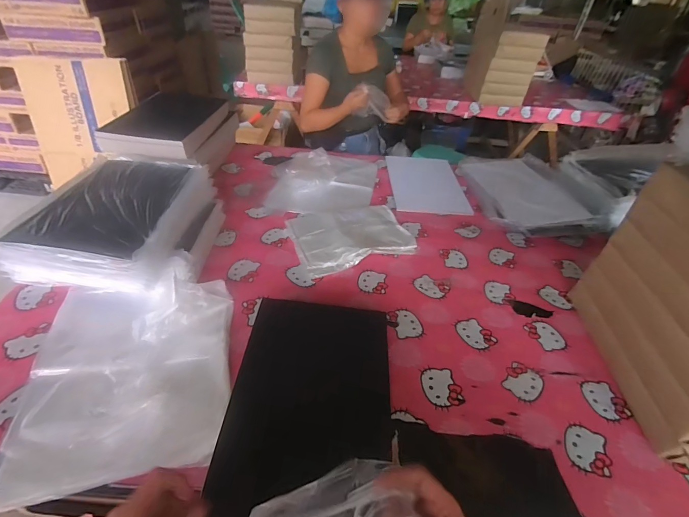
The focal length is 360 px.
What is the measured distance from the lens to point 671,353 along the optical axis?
2.078ft

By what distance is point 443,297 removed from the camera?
90.8 cm

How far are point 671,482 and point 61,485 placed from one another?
0.976 m

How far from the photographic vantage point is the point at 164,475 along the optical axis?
1.182 feet

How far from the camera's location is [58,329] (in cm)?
72.6

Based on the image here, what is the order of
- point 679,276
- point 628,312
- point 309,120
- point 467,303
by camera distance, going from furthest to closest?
point 309,120, point 467,303, point 628,312, point 679,276

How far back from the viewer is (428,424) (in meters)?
0.651

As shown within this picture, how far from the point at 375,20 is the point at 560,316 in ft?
4.060

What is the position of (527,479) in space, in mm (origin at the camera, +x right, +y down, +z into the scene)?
(305, 369, 609)

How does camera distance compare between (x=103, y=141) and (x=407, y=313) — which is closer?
(x=407, y=313)

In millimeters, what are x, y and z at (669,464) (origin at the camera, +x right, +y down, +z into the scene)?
(569, 360, 640)

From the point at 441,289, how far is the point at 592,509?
49.5 cm

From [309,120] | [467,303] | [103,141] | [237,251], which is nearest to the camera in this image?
[467,303]

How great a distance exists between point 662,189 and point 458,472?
0.622 meters

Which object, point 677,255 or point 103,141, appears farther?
point 103,141

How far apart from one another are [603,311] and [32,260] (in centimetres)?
119.2

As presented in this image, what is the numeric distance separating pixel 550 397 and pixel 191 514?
0.659m

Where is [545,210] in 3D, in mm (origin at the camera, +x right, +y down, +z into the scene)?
(658, -158, 1187)

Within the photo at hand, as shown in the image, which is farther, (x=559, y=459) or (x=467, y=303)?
(x=467, y=303)

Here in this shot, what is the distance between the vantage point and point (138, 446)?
0.574 meters

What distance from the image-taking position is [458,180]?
1.417m

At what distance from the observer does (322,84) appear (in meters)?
1.436

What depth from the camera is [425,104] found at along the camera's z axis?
2342mm
